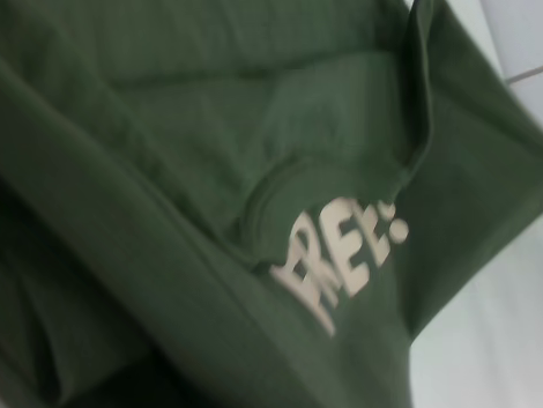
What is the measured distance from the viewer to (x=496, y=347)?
0.588 m

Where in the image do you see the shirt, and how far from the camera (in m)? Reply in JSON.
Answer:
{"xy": [160, 96], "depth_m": 0.313}

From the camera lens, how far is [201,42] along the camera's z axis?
1.155ft

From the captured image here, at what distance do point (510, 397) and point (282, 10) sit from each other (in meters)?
0.359

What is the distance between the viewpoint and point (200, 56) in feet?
1.140

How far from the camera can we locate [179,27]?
1.120 ft

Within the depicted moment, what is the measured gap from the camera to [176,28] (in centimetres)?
33.9

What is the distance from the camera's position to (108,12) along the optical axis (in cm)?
30.3

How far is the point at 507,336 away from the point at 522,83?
0.370 m

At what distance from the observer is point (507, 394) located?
571 millimetres

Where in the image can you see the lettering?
[342,262]

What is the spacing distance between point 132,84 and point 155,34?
0.037 meters

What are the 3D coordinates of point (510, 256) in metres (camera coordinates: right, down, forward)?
(0.228, 0.050, 0.695)

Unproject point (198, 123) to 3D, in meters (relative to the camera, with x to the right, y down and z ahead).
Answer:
(-0.034, -0.038, 0.327)

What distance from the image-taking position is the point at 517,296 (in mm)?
672
